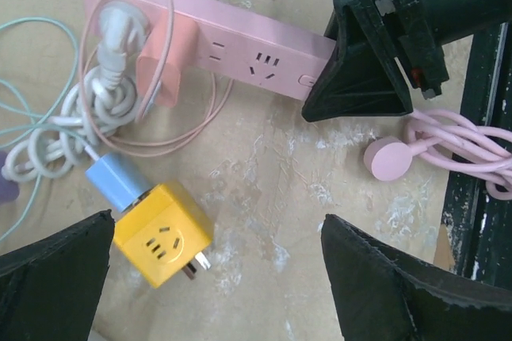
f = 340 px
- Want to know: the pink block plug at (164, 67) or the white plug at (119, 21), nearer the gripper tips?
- the pink block plug
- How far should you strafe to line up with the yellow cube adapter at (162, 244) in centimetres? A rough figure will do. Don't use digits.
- left by five centimetres
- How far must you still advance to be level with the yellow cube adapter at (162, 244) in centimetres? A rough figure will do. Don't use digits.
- four centimetres
